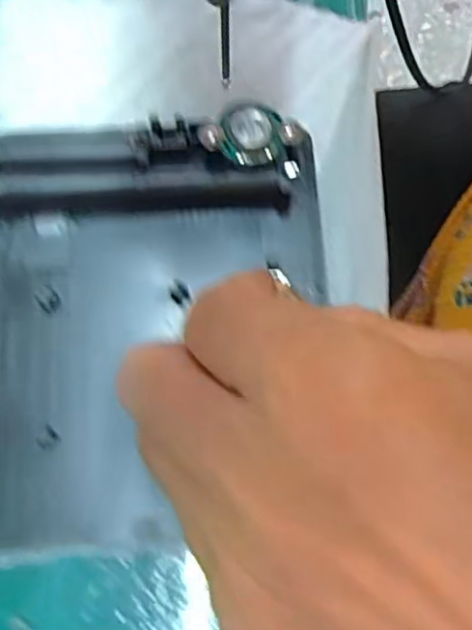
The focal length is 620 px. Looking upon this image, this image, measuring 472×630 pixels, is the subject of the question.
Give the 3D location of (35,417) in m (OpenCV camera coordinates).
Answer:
(-0.061, 0.031, 0.188)

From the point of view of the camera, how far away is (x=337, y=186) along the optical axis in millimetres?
215

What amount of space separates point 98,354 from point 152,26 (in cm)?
11.6

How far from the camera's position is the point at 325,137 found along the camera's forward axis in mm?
217

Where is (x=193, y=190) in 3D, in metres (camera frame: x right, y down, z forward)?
(-0.014, -0.041, 0.204)

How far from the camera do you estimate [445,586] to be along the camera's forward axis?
0.361ft

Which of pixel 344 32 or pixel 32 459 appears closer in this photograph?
pixel 32 459

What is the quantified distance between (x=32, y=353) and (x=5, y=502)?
0.148 ft

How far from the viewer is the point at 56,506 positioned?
18.1cm

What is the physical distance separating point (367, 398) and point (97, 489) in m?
0.106

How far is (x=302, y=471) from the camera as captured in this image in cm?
11.1

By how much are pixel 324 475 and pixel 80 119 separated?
0.159m

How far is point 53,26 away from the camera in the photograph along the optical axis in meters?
0.217

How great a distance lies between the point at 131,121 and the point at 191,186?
36mm

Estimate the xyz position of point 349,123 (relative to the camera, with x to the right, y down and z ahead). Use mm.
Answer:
(40, -67, 217)

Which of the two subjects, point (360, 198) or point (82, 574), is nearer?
point (82, 574)

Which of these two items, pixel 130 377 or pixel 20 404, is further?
pixel 20 404

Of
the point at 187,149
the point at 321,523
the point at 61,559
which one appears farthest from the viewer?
the point at 187,149

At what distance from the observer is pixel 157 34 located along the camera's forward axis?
0.218 m

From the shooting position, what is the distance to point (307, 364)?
4.35 inches

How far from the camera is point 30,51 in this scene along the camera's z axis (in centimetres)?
21.6

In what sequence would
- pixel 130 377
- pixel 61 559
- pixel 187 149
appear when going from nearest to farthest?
pixel 130 377
pixel 61 559
pixel 187 149

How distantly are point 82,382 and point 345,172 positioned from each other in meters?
0.113
